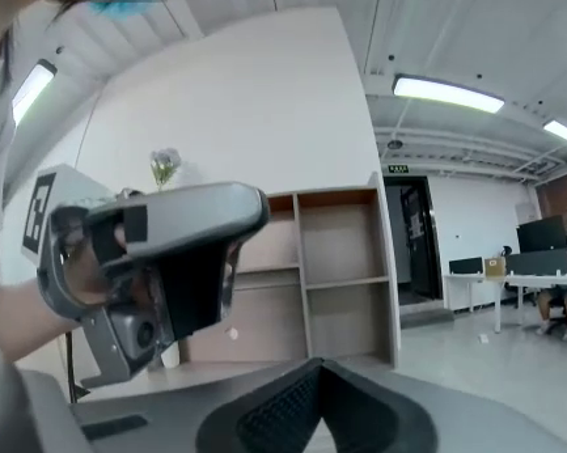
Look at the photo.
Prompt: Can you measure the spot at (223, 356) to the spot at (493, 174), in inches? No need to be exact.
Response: Best guess: 203 inches.

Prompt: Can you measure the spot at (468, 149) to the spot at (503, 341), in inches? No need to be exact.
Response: Best guess: 119 inches.

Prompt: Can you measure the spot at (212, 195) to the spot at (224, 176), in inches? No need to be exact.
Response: Best guess: 31 inches.

